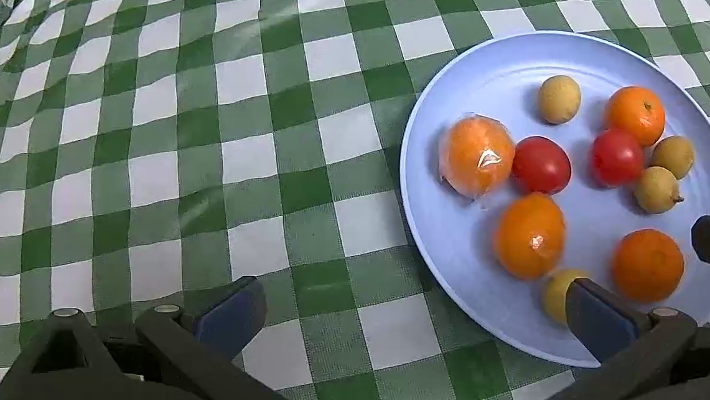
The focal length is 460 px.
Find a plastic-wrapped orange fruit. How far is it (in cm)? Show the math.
Position in the image: (476, 156)
Edges: (441, 173), (510, 137)
Span in the image = sqrt((510 - 441)^2 + (173 - 137)^2) = 78 px
True span: about 3.9 cm
Depth = focal length * true span / span in the image = 460 * 3.9 / 78 = 23.0 cm
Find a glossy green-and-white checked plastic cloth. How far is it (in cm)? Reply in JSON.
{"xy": [307, 16], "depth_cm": 29.3}
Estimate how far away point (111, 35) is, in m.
0.28
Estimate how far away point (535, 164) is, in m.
0.23
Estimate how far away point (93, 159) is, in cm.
23.5
